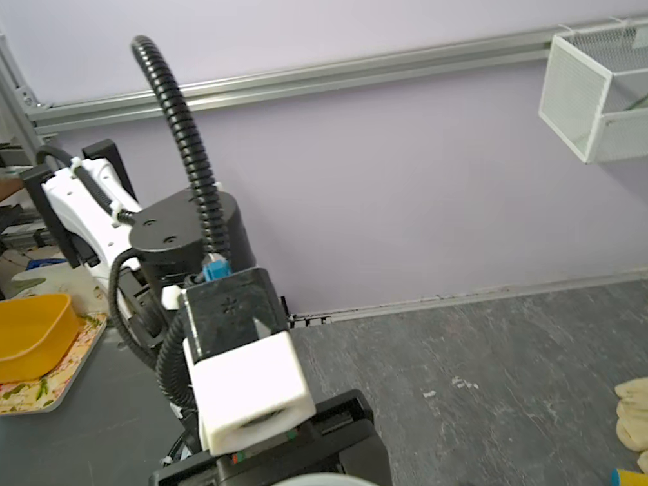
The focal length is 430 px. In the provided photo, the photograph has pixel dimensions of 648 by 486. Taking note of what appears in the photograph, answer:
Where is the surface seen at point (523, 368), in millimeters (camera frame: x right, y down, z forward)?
(299, 176, 642)

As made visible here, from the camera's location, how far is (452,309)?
0.76 m

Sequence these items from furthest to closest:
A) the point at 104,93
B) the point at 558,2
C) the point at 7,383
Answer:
1. the point at 7,383
2. the point at 104,93
3. the point at 558,2

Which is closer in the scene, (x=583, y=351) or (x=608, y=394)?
(x=608, y=394)

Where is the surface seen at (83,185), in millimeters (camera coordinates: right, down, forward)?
(-219, -48, 398)

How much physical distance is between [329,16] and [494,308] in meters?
0.50

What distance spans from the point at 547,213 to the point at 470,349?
0.25 metres

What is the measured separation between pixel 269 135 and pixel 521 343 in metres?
0.49

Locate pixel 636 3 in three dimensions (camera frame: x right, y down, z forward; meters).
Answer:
(0.409, -0.291, 0.586)

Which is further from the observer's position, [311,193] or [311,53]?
[311,193]

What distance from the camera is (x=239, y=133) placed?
655 millimetres

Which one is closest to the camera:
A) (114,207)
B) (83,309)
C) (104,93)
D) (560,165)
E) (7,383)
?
(114,207)

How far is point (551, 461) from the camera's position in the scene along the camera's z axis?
0.53 meters

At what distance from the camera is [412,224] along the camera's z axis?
73.7 cm

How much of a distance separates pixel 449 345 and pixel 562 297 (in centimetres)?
22.4

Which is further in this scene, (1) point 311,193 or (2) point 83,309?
(2) point 83,309

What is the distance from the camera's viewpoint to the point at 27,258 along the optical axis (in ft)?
3.73

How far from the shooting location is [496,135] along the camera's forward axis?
66.3 centimetres

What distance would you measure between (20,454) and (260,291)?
0.71 metres

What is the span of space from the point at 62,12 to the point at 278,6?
0.28 meters

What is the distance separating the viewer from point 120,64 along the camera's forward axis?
0.61 meters

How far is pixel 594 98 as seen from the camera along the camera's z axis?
50.0cm

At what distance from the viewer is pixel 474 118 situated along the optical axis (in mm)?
650
